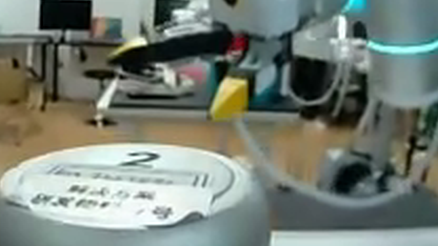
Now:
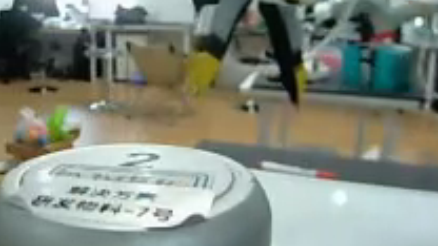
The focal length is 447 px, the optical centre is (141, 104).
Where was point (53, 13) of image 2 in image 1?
out of view
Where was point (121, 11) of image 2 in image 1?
out of view
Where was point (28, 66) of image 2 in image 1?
out of view
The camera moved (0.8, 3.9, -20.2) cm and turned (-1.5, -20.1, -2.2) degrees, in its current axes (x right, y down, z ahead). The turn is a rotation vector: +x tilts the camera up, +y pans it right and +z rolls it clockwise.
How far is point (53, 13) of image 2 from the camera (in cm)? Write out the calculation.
Match in image 1: out of view, so can't triangulate
Depth ≈ 572.8 cm
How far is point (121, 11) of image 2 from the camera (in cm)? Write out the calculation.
Match in image 1: out of view, so can't triangulate
Depth ≈ 551.3 cm
